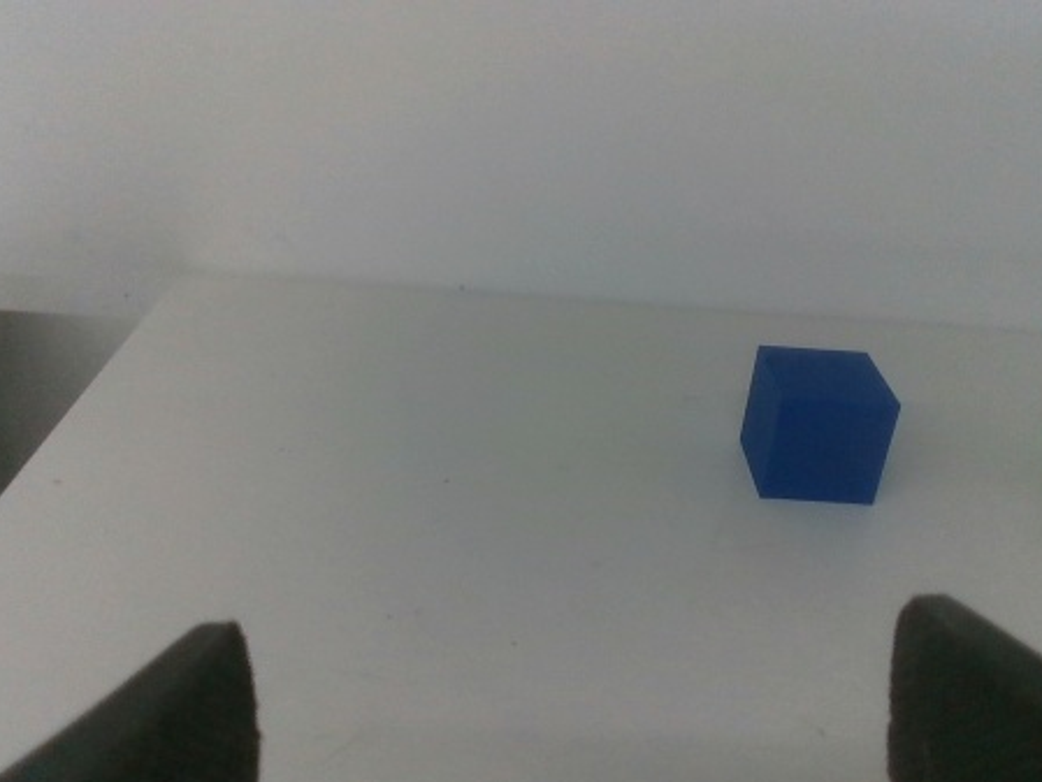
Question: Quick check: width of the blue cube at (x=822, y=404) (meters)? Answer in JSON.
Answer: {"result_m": 0.064}

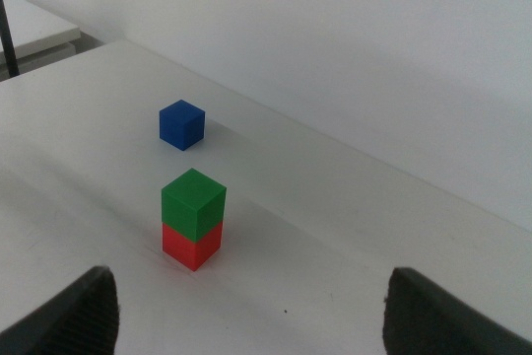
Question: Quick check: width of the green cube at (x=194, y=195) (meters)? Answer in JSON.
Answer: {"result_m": 0.077}

